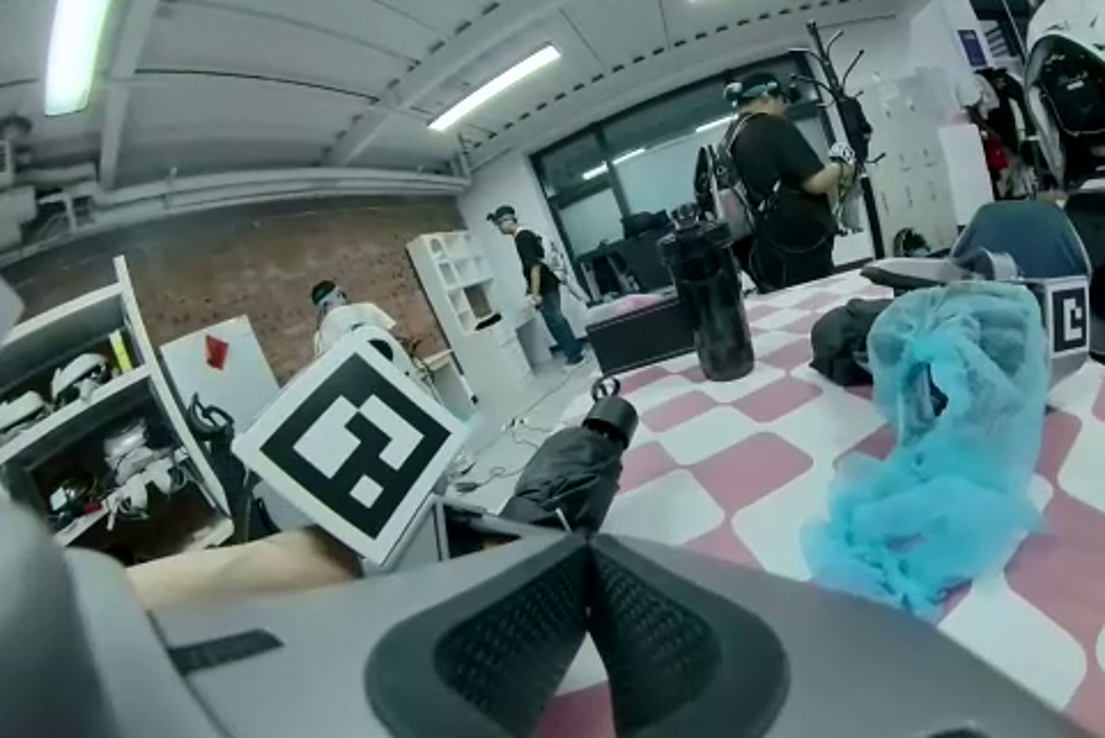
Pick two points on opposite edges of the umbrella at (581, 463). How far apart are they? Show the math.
Real size ≈ 5.6 cm
Edge pixels: (541, 445), (618, 480)
Size in the image = √((618 - 541)² + (480 - 445)²) = 85 px
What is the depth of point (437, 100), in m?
2.54
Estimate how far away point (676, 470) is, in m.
0.30
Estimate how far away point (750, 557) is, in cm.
18.9
